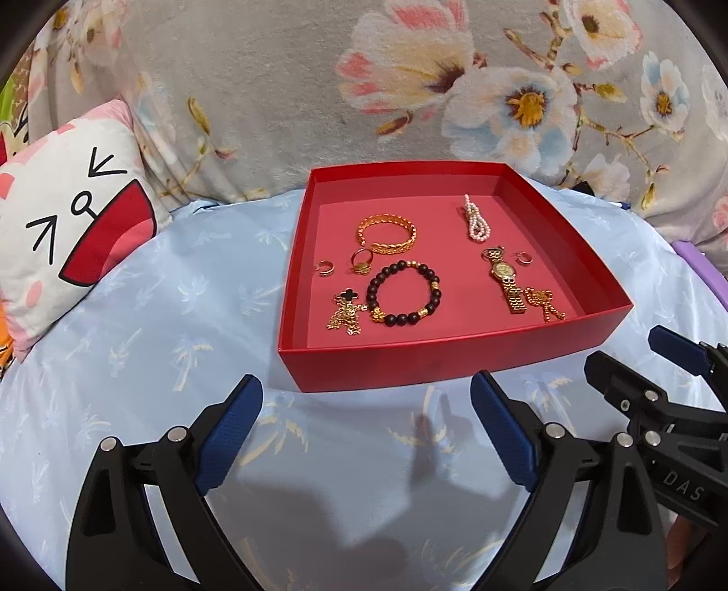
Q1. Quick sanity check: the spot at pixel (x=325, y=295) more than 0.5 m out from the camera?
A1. no

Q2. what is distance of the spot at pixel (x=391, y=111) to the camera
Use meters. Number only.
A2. 0.317

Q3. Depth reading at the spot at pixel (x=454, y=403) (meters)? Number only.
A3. 0.151

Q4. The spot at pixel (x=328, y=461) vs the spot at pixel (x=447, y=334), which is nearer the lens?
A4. spot at pixel (x=328, y=461)

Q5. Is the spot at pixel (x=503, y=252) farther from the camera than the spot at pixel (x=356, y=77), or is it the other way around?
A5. spot at pixel (x=356, y=77)

